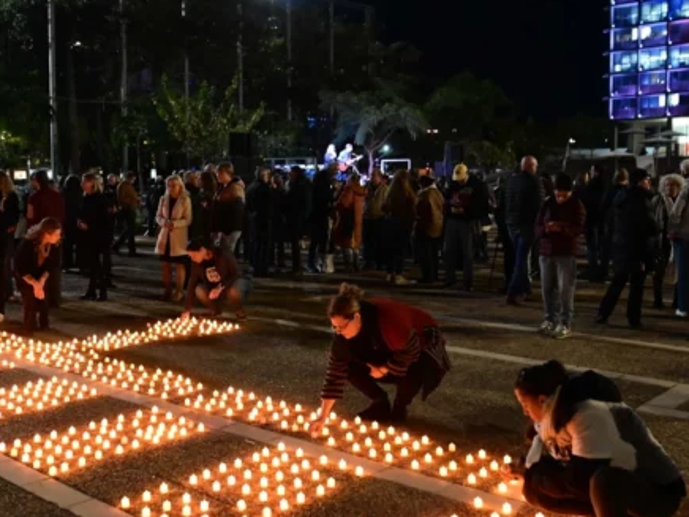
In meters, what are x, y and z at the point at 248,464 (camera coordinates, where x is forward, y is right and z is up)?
(5.52, -0.57, -1.23)

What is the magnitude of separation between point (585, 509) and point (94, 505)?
246 centimetres

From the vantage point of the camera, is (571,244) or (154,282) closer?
(571,244)

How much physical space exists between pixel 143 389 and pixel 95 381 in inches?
19.6

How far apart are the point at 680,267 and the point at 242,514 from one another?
7467 mm

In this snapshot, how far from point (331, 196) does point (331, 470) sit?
9.88m

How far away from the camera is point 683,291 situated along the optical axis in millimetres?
10842

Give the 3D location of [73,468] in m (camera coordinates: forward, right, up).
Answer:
(5.39, -1.61, -1.25)

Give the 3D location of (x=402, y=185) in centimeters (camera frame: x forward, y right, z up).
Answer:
(1376, 84, 108)

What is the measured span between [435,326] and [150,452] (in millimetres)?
2045

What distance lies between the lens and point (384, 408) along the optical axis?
20.9 ft

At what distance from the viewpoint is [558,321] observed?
377 inches

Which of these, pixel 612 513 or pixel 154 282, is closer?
pixel 612 513

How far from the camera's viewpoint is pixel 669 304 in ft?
39.3

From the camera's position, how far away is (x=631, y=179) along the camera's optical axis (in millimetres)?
10539

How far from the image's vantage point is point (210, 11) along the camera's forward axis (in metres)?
42.8

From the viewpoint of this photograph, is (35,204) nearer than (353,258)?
Yes

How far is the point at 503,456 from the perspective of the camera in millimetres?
5765

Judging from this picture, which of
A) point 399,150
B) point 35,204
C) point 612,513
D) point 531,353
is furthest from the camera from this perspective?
point 399,150

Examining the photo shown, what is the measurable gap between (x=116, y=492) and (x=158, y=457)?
2.04 feet

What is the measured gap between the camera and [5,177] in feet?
35.5

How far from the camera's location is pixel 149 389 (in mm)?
7271

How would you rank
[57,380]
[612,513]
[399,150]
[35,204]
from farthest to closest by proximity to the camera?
[399,150], [35,204], [57,380], [612,513]
